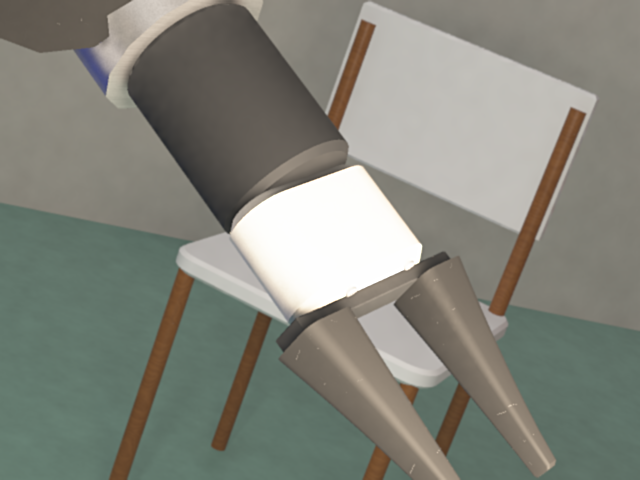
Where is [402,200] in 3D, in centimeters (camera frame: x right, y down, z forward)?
(21.7, -10.4, 376.1)

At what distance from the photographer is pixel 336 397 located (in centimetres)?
51.0

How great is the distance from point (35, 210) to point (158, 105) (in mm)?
2951

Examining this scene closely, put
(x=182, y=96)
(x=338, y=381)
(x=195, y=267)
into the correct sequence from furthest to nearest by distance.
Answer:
1. (x=195, y=267)
2. (x=182, y=96)
3. (x=338, y=381)

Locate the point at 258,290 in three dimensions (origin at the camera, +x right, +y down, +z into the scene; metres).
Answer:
(-0.089, 0.073, 2.075)

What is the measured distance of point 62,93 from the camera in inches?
131.66

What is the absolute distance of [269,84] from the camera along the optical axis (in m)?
0.54

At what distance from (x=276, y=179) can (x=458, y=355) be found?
3.84 inches

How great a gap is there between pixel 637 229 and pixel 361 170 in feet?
11.82

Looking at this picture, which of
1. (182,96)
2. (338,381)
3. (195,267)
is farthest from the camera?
(195,267)

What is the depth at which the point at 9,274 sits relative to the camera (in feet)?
9.90

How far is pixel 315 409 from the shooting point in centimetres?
290.3

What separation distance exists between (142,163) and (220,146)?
2977 mm

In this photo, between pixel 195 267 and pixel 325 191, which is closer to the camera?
pixel 325 191

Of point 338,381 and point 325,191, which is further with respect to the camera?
point 325,191

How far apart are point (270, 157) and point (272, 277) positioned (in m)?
0.04

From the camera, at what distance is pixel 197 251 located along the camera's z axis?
213.8cm

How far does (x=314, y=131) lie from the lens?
53.6 centimetres

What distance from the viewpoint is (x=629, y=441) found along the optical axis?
333.2 centimetres

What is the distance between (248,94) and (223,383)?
7.763ft

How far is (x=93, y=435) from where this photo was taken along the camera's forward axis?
8.156ft

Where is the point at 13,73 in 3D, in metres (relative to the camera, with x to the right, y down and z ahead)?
(-0.705, -0.383, 3.287)

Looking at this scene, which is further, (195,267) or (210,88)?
(195,267)
